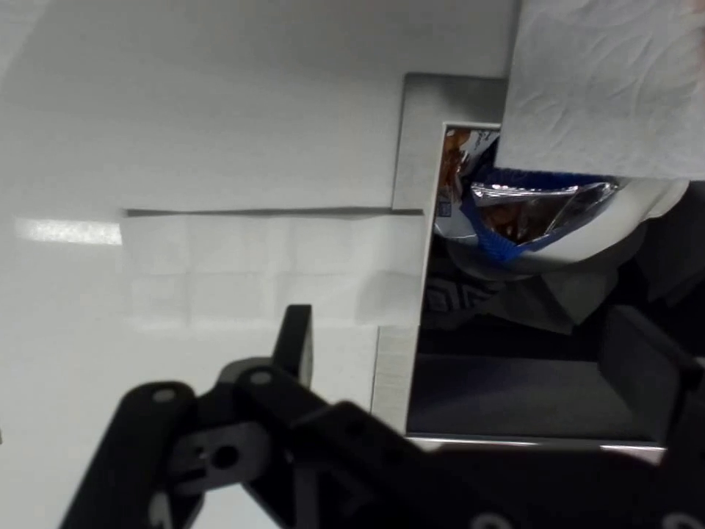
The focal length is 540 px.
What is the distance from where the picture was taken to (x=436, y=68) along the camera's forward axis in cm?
20.2

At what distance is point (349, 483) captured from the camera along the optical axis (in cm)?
8.3

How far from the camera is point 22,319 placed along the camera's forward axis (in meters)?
0.243

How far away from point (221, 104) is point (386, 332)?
12.0cm

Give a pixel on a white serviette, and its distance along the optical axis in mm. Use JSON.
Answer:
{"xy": [270, 254], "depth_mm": 231}

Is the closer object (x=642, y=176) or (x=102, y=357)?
(x=642, y=176)

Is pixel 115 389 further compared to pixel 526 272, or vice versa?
pixel 526 272

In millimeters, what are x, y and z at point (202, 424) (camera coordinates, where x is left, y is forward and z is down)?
(31, 110, 32)

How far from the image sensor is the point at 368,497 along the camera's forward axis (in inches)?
3.16

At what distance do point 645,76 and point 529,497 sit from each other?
0.179m

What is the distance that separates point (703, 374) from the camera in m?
0.118

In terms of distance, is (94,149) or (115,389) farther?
(115,389)

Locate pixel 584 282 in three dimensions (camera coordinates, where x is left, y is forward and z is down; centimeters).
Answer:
(-20.4, 47.5, 1.6)

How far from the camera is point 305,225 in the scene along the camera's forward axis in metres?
0.226

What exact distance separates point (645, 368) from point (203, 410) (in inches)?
4.24

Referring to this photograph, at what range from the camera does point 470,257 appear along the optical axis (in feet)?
1.416

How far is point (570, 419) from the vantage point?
0.295 m

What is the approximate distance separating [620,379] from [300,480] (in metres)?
0.098
